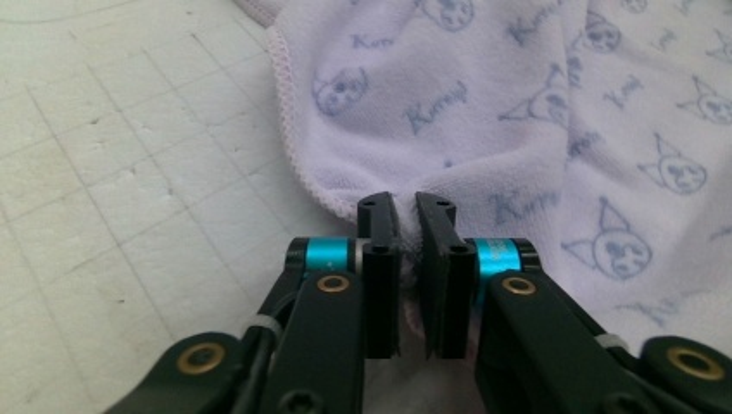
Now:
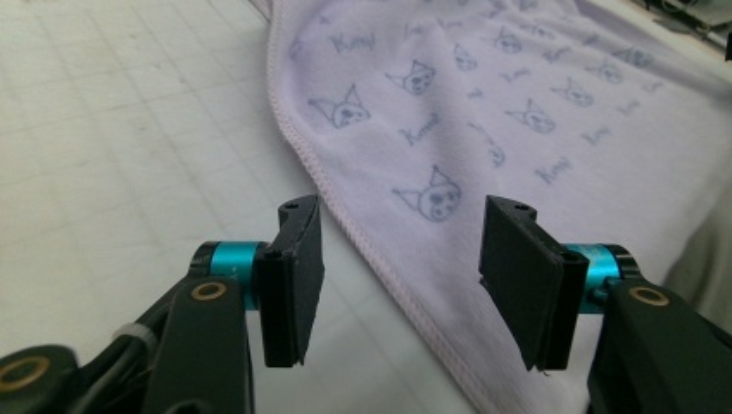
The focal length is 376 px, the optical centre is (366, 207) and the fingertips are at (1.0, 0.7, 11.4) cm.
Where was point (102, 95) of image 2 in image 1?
[58, 245]
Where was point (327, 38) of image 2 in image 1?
[367, 72]
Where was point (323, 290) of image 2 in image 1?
out of view
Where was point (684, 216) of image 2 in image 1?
out of view
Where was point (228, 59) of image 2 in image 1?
[232, 136]
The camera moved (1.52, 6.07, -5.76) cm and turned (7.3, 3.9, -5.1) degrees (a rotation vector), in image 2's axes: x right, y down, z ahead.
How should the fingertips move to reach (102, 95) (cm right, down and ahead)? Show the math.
Match in image 1: (58, 245)
Lens distortion: small
Without the rotation = (58, 245) rotated by (-7.3, -3.9, 5.1) degrees = (2, 267)
Parallax in y = 267 − 95 = 172 px
Pixels from centre = 267 − 207 = 60 px
Depth = (focal length × move down − pixels from centre × move ahead) ÷ parallax = (376 × 6.07 − 60 × (-5.76)) ÷ 172 = (2282.32 − (-345.6)) ÷ 172 = 2627.92 ÷ 172 = 15.3 cm
Right of the camera ≈ -10.9 cm
Down from the camera ≈ -4.6 cm
Offset = (right, down, depth) − fingertips = (-10.9, -4.6, 15.3) − (1.0, 0.7, 11.4) = (-11.9, -5.3, 3.9) cm
Between the fingers? no
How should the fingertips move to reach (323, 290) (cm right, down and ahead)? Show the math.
Match in image 1: out of view, so can't triangulate
Depth by eye ≈ 12.4 cm
Right of the camera = (x − centre x) × depth ÷ focal length = (323 − 366) × 12.4 ÷ 376 = -1.4 cm
Down from the camera = (y − centre y) × depth ÷ focal length = (290 − 207) × 12.4 ÷ 376 = 2.7 cm
Offset = (right, down, depth) − fingertips = (-1.4, 2.7, 12.4) − (1.0, 0.7, 11.4) = (-2.4, 2.0, 1.0) cm
Between the fingers? no
